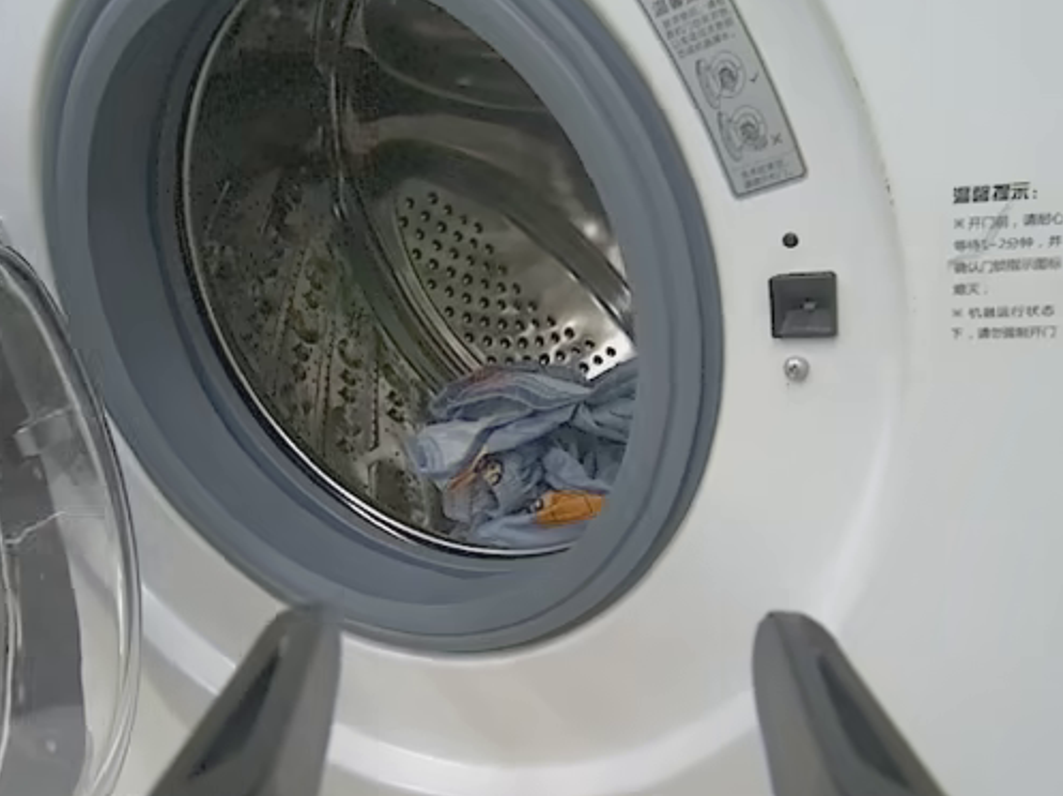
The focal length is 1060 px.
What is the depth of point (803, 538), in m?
0.385
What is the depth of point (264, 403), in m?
0.577
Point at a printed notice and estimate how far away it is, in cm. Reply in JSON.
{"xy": [1004, 268], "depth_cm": 29.8}
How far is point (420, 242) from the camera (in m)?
0.764
